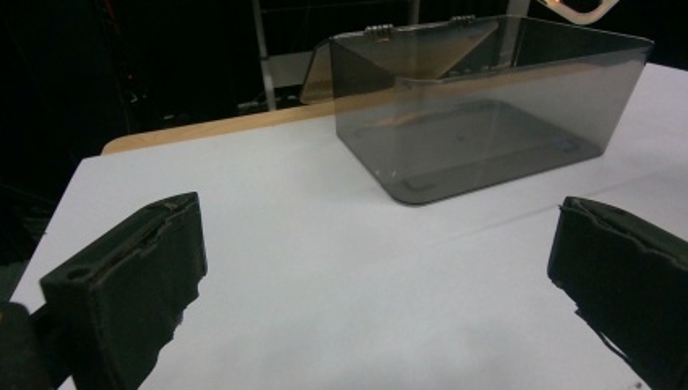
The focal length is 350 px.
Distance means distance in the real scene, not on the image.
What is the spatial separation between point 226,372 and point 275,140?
0.25 metres

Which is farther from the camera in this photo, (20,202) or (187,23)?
(187,23)

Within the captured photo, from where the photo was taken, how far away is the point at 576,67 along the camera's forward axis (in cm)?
25.3

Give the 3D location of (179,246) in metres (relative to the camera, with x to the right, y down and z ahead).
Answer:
(-0.036, 0.011, 0.077)

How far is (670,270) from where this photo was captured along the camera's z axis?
61 mm

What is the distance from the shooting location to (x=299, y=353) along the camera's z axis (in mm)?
178

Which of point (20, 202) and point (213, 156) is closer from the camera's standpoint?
point (213, 156)

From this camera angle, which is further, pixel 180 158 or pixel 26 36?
pixel 26 36

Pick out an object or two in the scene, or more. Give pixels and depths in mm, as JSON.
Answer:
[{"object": "box", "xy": [487, 104], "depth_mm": 243}]

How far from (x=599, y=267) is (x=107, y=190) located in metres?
0.35

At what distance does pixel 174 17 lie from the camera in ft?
4.82

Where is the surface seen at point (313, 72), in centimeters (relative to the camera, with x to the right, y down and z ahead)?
(-3.3, -14.2, 40.9)

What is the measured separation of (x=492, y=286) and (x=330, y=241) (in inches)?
4.20

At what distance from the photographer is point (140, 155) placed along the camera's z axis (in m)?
0.36

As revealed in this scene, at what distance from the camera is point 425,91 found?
0.22 m

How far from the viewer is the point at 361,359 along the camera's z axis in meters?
0.17

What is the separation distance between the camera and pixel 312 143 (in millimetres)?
367

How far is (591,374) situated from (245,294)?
18.2cm
